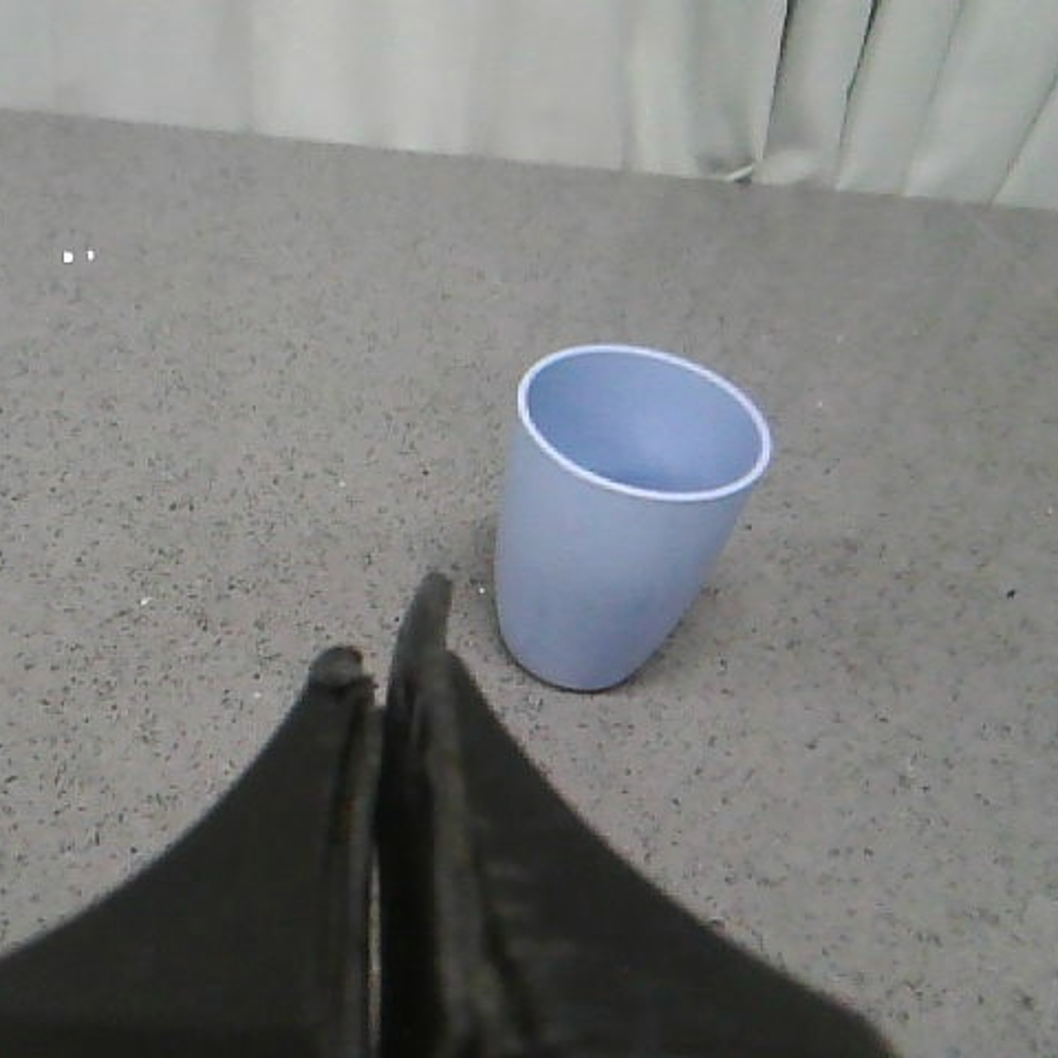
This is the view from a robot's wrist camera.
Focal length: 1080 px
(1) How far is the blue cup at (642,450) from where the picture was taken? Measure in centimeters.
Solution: about 38.1 cm
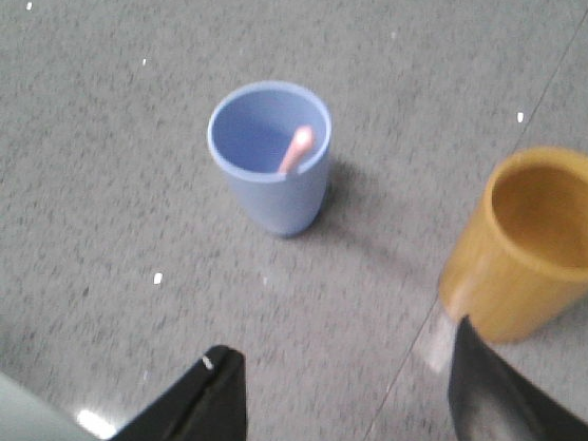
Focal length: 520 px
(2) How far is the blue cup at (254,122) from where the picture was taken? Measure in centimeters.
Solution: about 36.4 cm
